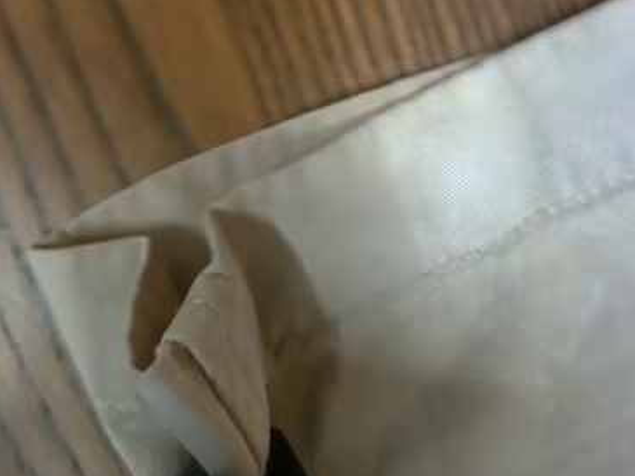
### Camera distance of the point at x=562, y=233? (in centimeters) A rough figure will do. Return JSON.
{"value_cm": 10}

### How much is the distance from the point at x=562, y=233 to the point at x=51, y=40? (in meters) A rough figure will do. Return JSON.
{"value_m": 0.09}

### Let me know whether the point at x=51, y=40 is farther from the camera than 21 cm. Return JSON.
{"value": false}

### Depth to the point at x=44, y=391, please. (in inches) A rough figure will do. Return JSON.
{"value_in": 4}

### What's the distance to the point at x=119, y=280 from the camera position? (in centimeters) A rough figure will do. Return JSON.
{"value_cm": 9}

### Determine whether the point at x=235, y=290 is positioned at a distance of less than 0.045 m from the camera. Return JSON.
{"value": false}

